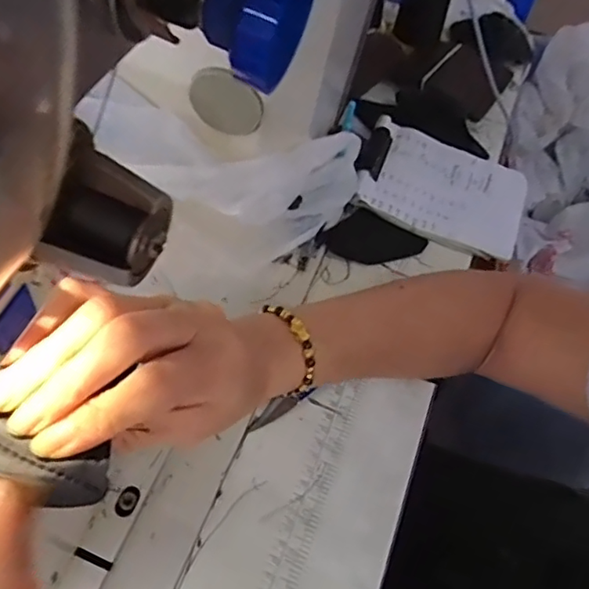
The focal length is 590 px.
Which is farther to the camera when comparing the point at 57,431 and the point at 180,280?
the point at 180,280

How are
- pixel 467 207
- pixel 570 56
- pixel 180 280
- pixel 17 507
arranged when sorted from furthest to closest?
1. pixel 570 56
2. pixel 467 207
3. pixel 180 280
4. pixel 17 507

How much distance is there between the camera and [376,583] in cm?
35.7

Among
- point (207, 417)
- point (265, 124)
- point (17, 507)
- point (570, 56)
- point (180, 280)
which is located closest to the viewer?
point (17, 507)

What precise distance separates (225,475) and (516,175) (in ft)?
1.150

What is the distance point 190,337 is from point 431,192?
13.69 inches

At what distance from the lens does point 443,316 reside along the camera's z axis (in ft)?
1.240

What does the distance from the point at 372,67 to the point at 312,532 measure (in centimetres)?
44.3

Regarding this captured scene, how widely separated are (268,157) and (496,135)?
294 millimetres

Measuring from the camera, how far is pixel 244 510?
14.75 inches

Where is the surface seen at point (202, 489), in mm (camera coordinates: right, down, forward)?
(-59, 125, 376)

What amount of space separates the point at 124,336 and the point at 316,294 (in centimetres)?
28.3

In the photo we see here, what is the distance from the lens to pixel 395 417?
41.4cm

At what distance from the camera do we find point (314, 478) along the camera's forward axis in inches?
15.22

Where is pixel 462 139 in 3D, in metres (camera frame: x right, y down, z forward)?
(0.155, -0.143, 0.541)

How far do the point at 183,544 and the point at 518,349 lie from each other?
0.246 metres

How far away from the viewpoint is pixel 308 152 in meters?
0.409

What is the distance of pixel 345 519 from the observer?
0.375m

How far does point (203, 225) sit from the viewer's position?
44.2 cm

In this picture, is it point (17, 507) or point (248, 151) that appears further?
point (248, 151)

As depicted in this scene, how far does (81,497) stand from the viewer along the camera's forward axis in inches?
7.89

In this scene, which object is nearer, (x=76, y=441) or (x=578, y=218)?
(x=76, y=441)

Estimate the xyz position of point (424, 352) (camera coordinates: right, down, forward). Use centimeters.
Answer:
(8.4, 3.7, 38.0)
